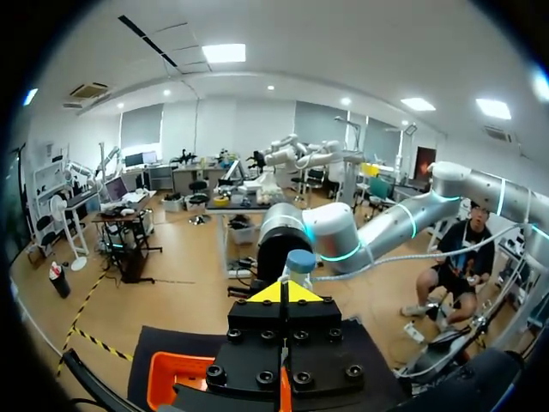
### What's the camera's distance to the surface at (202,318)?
Its depth is about 118.1 centimeters.

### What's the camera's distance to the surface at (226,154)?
Its depth is about 343.5 centimeters.

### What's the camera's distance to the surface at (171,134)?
Its depth is about 386.3 centimeters.

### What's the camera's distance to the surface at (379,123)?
Its depth is about 497.6 centimeters.

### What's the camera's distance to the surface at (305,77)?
Its depth is about 262.0 centimeters.

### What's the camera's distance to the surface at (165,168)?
Its depth is about 394.7 centimeters.

